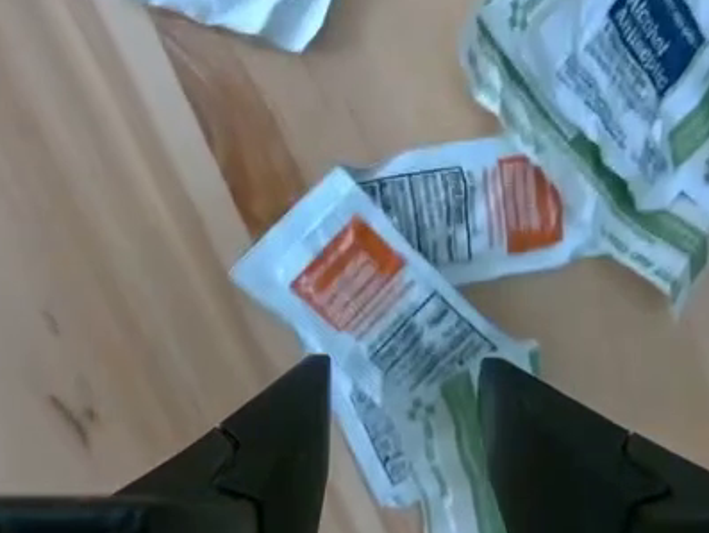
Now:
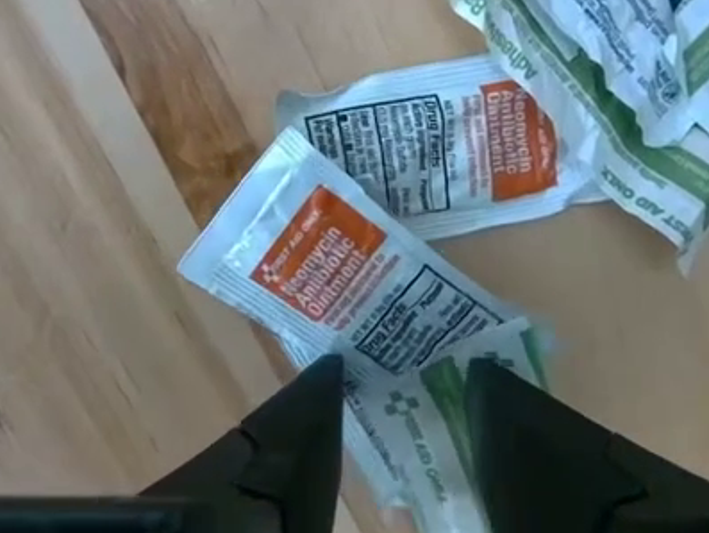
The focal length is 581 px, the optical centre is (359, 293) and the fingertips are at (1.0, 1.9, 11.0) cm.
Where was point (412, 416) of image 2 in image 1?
[429, 422]
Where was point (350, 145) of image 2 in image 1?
[389, 206]
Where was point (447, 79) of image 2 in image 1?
[470, 154]
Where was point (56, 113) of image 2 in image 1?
[157, 172]
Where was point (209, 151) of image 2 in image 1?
[275, 206]
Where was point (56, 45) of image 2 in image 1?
[161, 120]
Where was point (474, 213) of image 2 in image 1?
[492, 263]
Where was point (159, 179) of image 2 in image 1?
[233, 225]
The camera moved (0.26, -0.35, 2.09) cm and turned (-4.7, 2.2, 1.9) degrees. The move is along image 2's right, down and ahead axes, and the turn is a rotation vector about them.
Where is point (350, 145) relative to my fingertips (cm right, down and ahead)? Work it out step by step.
In image 1: (389, 206)
Lens distortion: small
Without the rotation = (389, 206) rotated by (4.7, -2.2, -1.9) degrees = (363, 156)
Parallax in x = 363 - 350 = 13 px
Pixels from centre = 363 - 359 = 4 px
Depth = (focal length * move right - pixels from centre * move ahead) / parallax = (581 * 0.26 - 4 * 2.09) / 13 = (151.06 - 8.36) / 13 = 142.7 / 13 = 11.0 cm
Right of the camera = (x - centre x) * depth / focal length = (350 - 359) * 11.0 / 581 = -0.2 cm
Down from the camera = (y - centre y) * depth / focal length = (145 - 293) * 11.0 / 581 = -2.8 cm
From the fingertips = (right, down, depth) - fingertips = (-0.2, -2.8, 11.0) - (1.0, 1.9, 11.0) = (-1.2, -4.7, 0.0) cm
Would the fingertips close on that exact spot? no
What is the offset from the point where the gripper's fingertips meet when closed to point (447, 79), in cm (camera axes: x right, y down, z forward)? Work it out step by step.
In image 1: (470, 154)
Lens distortion: small
Without the rotation = (470, 154) rotated by (4.7, -2.2, -1.9) degrees = (444, 100)
Parallax in y = 100 - 79 = 21 px
Pixels from centre = 100 - 293 = -193 px
Depth = (focal length * move down - pixels from centre * move ahead) / parallax = (581 * (-0.35) - (-193) * 2.09) / 21 = (-203.35 - (-403.37)) / 21 = 200.02 / 21 = 9.5 cm
Right of the camera = (x - centre x) * depth / focal length = (447 - 359) * 9.5 / 581 = 1.4 cm
Down from the camera = (y - centre y) * depth / focal length = (79 - 293) * 9.5 / 581 = -3.5 cm
From the fingertips = (right, down, depth) - fingertips = (1.4, -3.5, 9.5) - (1.0, 1.9, 11.0) = (0.4, -5.4, -1.5) cm
Would the fingertips close on that exact spot? no
